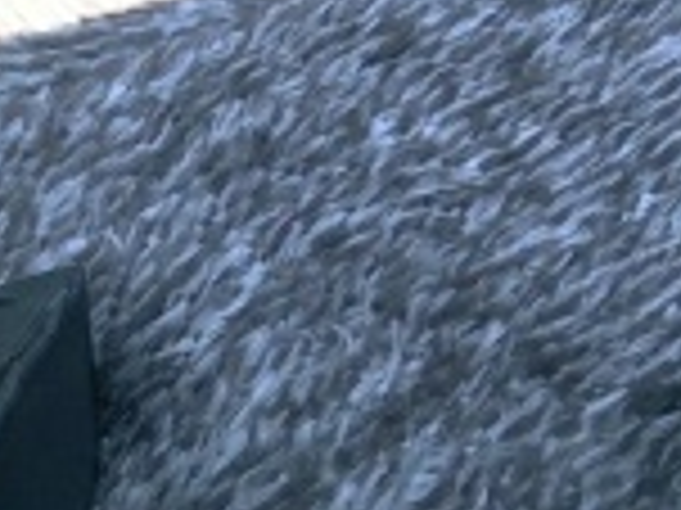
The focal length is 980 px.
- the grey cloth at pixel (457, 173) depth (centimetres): 10.8
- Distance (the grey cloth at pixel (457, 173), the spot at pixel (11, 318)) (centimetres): 5.0
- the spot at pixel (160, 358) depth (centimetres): 9.8
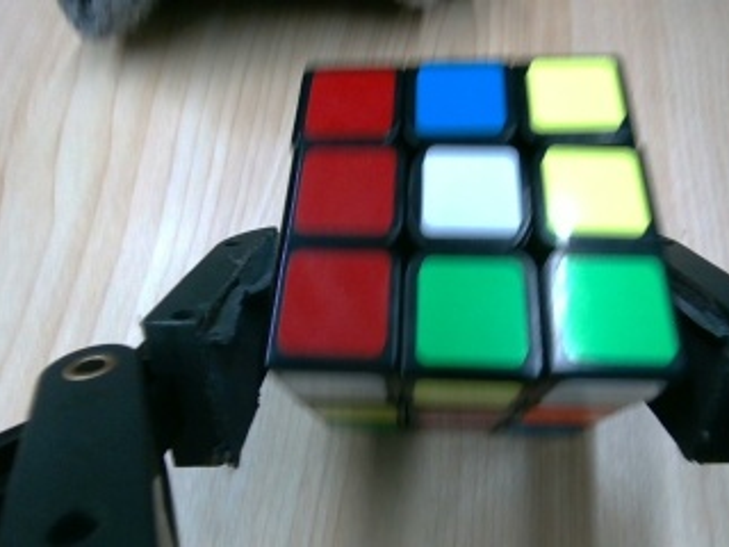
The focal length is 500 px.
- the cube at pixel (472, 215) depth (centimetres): 6.6
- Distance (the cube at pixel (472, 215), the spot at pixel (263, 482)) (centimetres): 8.2
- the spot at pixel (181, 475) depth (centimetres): 11.7
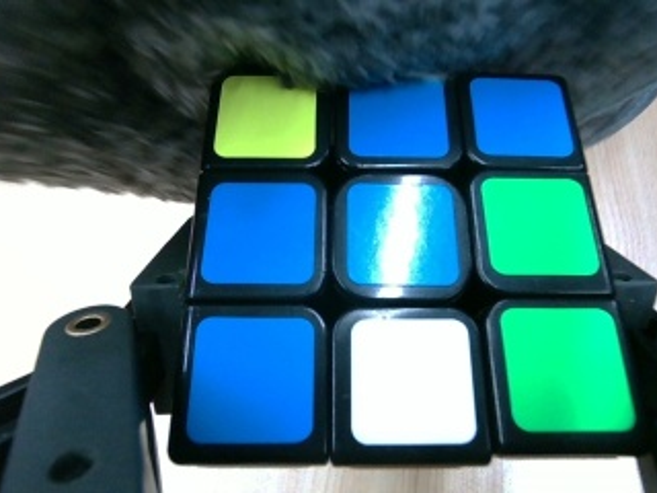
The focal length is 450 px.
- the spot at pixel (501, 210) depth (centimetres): 7.3
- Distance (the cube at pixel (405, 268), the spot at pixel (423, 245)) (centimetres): 0.5
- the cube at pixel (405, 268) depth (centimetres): 7.0
